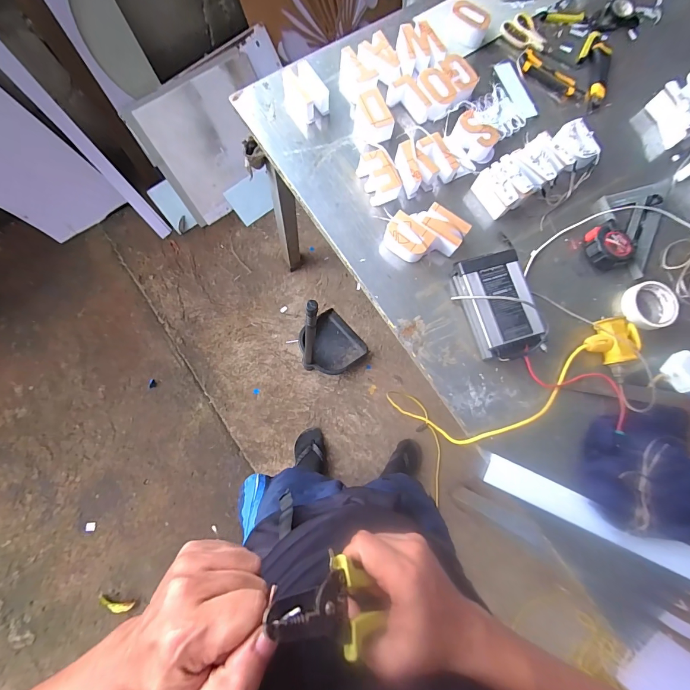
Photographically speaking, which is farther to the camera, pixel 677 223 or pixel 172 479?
pixel 172 479

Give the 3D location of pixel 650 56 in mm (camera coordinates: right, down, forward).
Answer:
(709, -671, 843)

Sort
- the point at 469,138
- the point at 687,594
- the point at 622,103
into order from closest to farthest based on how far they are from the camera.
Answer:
the point at 469,138
the point at 622,103
the point at 687,594

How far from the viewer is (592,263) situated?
0.71m

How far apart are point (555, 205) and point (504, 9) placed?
1.590ft

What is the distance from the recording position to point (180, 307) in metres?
1.42

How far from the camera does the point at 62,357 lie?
1.34m

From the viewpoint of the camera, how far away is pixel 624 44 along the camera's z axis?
853 mm

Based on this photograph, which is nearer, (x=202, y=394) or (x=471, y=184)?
(x=471, y=184)

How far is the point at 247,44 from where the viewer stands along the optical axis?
1.30m

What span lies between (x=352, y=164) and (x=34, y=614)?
66.12 inches

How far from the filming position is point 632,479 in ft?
2.03

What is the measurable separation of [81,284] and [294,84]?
3.910 ft

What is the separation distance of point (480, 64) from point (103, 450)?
1.63 meters

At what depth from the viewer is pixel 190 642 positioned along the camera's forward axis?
193 mm

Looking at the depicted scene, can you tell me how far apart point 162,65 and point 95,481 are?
145.0 centimetres

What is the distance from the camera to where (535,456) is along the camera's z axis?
634 mm

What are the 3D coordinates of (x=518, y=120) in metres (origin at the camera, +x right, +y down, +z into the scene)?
(0.366, -0.473, 0.766)

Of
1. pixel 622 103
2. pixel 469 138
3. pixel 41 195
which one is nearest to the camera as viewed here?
pixel 469 138

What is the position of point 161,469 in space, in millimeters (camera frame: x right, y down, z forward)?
(-655, 444, 1294)

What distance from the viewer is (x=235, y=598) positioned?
0.21m

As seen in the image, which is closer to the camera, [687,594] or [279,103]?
[279,103]

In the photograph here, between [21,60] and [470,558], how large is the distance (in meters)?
2.18
